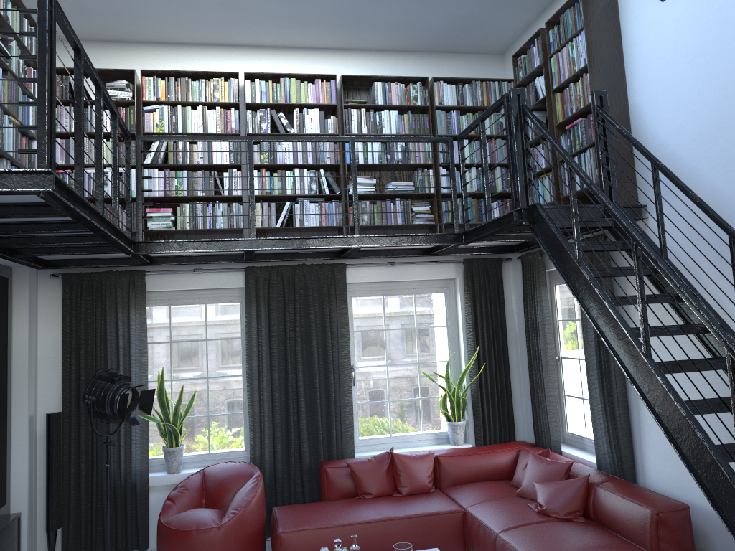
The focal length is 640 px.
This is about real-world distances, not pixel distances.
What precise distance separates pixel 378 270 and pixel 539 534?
2775 mm

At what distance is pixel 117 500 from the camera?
531 cm

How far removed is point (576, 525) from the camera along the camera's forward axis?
14.0ft

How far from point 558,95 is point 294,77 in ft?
7.98

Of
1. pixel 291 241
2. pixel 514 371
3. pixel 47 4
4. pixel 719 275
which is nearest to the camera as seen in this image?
pixel 47 4

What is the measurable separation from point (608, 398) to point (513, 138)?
2068 millimetres

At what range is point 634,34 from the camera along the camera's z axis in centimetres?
448

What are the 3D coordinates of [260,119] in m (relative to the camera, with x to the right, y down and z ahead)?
(-0.98, -1.19, 5.80)

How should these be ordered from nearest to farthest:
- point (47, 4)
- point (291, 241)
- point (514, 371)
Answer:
point (47, 4) < point (291, 241) < point (514, 371)

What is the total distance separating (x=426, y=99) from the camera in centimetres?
615

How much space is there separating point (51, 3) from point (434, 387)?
468 cm

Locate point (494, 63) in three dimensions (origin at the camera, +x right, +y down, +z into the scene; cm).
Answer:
(132, -195, 664)

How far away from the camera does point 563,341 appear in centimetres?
590

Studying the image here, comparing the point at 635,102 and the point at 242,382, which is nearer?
the point at 635,102

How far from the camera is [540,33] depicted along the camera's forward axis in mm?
5236

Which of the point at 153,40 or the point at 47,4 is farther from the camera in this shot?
the point at 153,40

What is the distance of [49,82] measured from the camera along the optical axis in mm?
2786

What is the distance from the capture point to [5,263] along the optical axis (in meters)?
4.96

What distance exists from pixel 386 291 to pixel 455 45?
101 inches

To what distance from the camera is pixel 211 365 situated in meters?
5.85

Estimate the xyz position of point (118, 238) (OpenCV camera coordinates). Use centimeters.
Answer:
(-167, -8, 428)

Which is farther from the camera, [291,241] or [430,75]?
[430,75]

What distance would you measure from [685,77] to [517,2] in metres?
2.03
